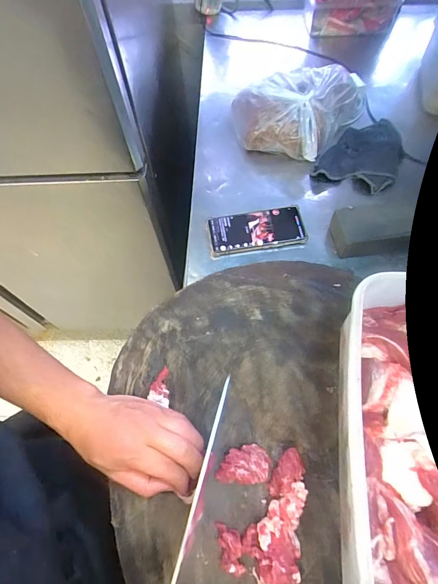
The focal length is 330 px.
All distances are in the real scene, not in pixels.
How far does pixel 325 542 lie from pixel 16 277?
87.1cm

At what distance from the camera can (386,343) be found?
0.34 m

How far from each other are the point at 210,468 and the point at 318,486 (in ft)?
0.36

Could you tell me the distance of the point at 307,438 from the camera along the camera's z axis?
362mm

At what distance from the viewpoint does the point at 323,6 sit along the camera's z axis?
0.82 m

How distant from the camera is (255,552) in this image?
31.0 centimetres

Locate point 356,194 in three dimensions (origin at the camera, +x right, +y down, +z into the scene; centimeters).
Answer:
(25.9, -18.3, 62.9)

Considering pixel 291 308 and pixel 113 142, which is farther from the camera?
pixel 113 142

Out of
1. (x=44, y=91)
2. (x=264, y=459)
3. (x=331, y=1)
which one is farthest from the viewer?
(x=331, y=1)

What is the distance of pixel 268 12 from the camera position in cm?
97.9

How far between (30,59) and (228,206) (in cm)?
36.9

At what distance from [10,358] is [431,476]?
0.39 m

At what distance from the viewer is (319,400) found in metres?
0.38

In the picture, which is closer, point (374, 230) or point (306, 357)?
point (306, 357)

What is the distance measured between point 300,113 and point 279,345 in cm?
44.9

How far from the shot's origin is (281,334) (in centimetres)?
41.6

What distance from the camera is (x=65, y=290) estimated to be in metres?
0.93

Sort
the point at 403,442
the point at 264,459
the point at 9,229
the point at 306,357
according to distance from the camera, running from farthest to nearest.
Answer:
the point at 9,229 > the point at 306,357 > the point at 264,459 > the point at 403,442

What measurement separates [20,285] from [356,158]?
34.17 inches

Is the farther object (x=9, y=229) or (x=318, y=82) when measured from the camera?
(x=9, y=229)

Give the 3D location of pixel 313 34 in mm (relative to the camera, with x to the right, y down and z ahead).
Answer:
(249, -680, 879)

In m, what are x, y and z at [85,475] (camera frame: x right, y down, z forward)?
(-0.145, 0.200, 0.362)

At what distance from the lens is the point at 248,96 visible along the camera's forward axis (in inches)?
26.64
